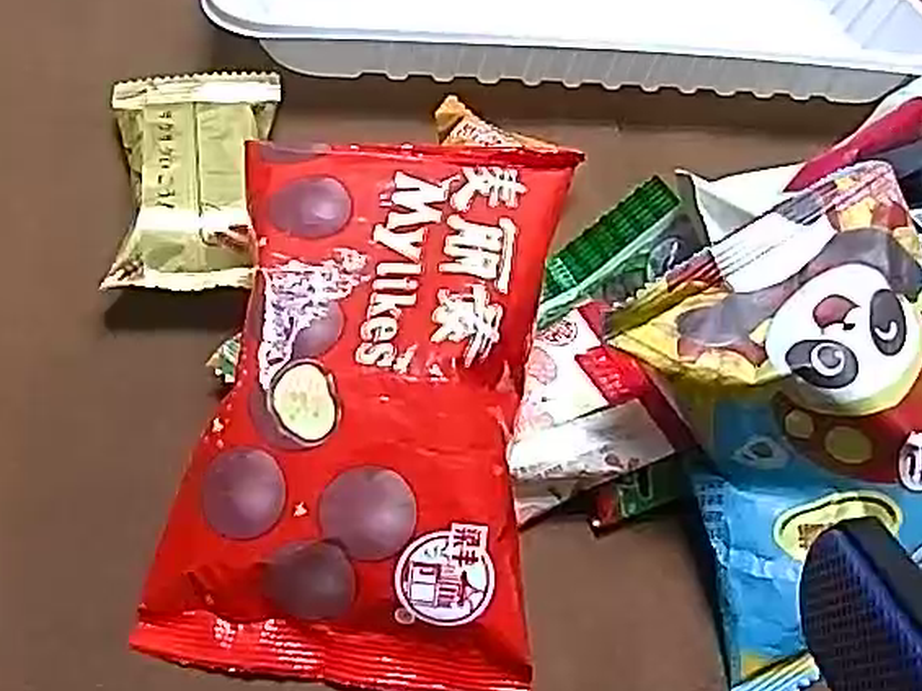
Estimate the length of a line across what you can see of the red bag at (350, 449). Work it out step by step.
True size: about 13.3 cm
Edges: (329, 680), (378, 148)
Size in the image = sqrt((378 - 329)^2 + (680 - 148)^2) = 534 px
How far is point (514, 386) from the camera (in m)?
0.243
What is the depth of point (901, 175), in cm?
32.8
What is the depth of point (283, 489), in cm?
21.8
